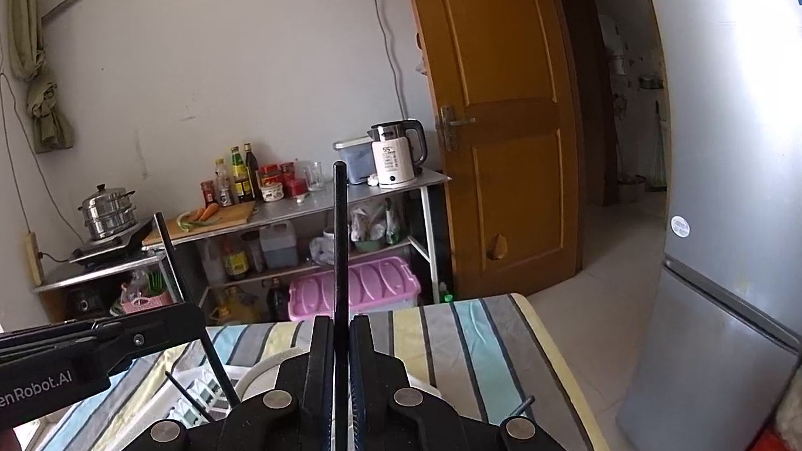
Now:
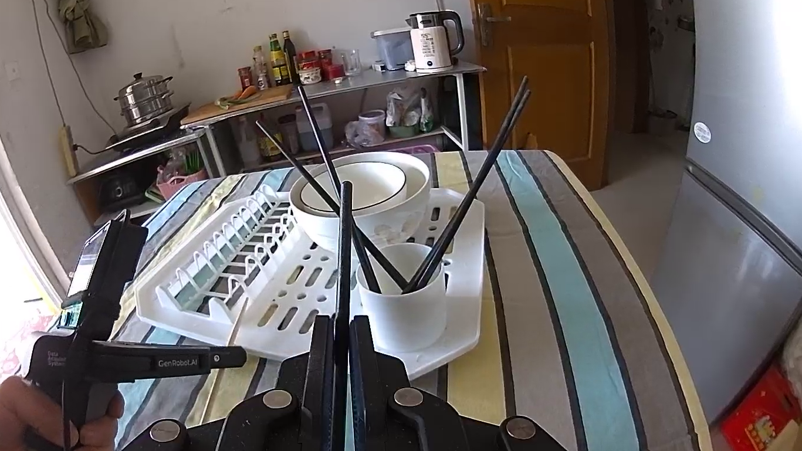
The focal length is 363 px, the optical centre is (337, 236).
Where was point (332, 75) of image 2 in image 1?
[295, 192]
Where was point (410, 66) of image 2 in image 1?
[373, 181]
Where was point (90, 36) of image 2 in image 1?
[56, 136]
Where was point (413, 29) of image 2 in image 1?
[375, 142]
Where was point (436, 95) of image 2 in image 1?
[402, 204]
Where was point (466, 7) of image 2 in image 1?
[429, 111]
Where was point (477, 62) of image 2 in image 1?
[441, 170]
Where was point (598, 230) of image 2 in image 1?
[566, 406]
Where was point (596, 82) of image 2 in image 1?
[565, 171]
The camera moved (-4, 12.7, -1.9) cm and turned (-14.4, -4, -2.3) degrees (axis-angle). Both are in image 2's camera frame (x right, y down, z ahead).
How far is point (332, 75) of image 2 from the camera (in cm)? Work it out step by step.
Match in image 1: (295, 192)
Lens distortion: too large to triangulate
Depth ≈ 151.3 cm
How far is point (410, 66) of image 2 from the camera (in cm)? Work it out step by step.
Match in image 1: (373, 181)
Lens distortion: too large to triangulate
Depth ≈ 131.7 cm
